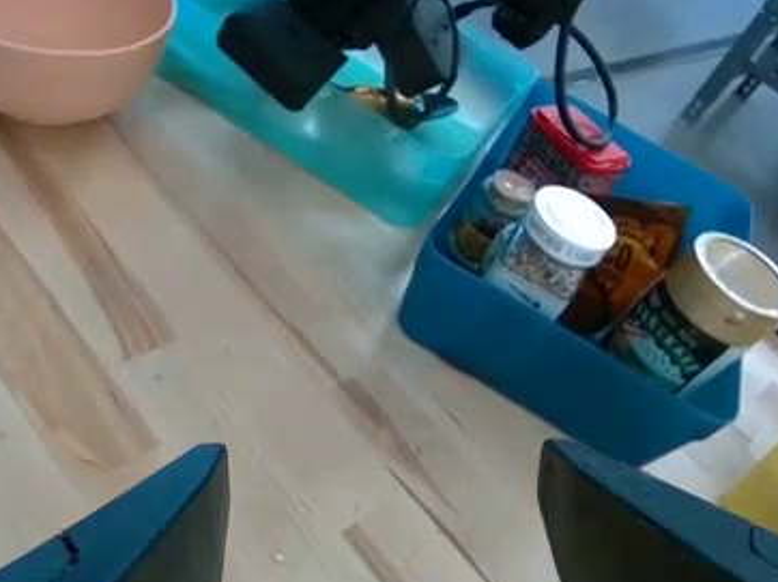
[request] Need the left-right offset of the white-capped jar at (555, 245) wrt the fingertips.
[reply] 9.3 cm to the right
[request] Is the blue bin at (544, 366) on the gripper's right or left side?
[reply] right
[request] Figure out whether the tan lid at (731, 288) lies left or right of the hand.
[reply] right
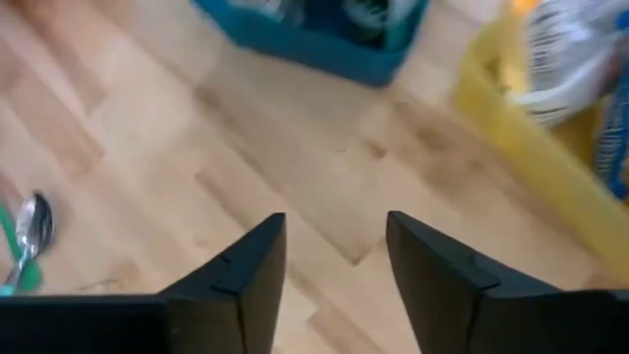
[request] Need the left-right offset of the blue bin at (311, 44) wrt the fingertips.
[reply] 1.3 cm to the left
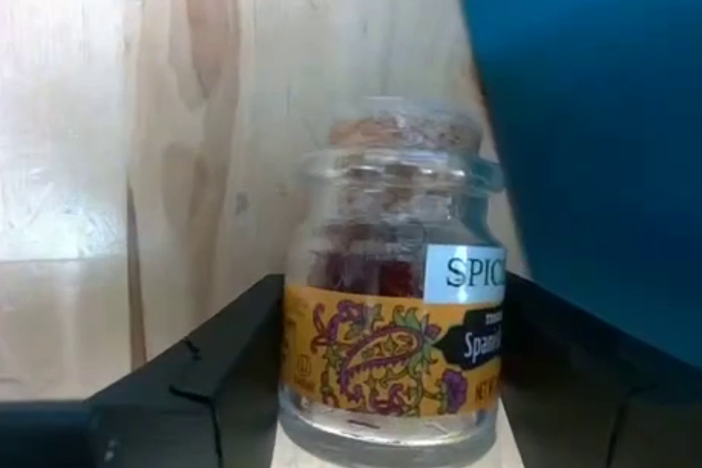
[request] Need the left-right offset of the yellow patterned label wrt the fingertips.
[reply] 0.5 cm to the left
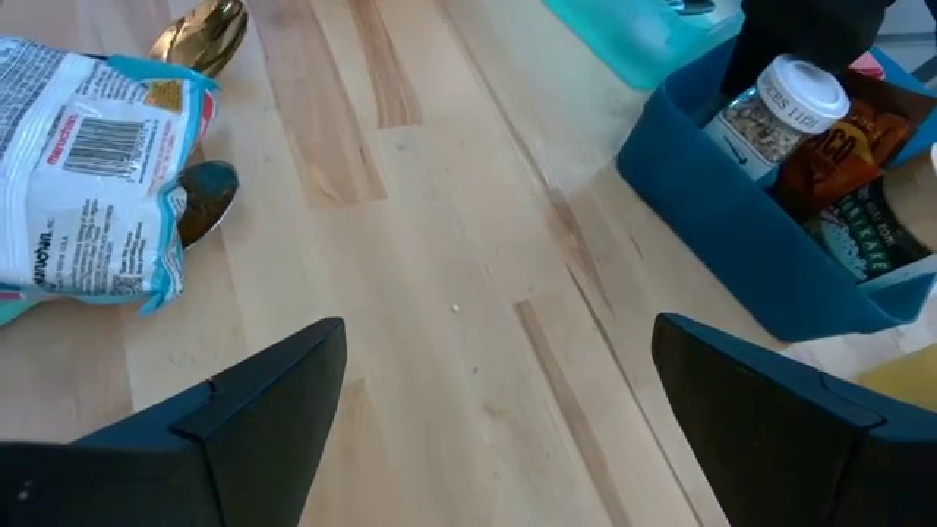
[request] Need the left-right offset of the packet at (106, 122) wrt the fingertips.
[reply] 15.8 cm to the left
